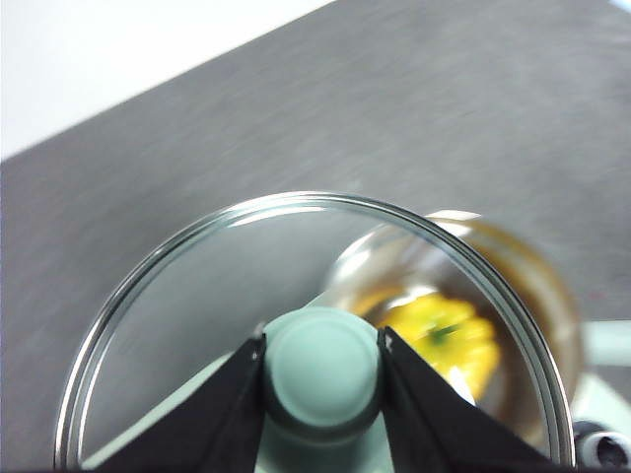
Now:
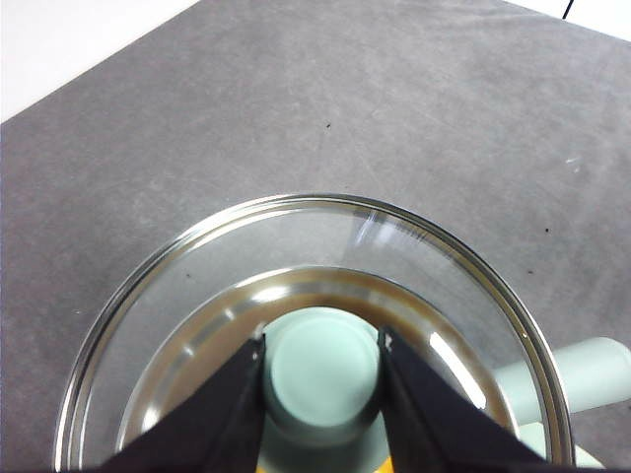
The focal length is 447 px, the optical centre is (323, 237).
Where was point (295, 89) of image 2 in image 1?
[445, 75]
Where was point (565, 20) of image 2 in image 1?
out of view
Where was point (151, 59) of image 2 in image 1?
[328, 27]
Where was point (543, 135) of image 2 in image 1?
out of view
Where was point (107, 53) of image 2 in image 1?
[294, 15]
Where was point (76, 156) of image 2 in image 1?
[262, 98]
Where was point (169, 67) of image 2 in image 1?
[342, 36]
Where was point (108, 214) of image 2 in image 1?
[281, 149]
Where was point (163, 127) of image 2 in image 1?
[330, 88]
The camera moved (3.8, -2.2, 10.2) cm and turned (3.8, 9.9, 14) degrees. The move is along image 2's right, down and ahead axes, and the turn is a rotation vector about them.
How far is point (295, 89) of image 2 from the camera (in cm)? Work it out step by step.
Same point in image 1: (445, 75)
Lens distortion: small
Without the rotation = (445, 75) rotated by (-3.8, -9.9, -14) degrees = (327, 97)
Disparity in x = 327 - 295 = 32 px
Pixels from centre = 327 - 323 = 4 px
Depth = (focal length * move right - pixels from centre * move ahead) / disparity = (447 * 3.8 - 4 * 10.2) / 32 = (1698.6 - 40.8) / 32 = 1657.8 / 32 = 51.8 cm
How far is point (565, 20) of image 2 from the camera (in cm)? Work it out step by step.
Same point in image 1: out of view, so can't triangulate
Estimated depth ≈ 62.7 cm
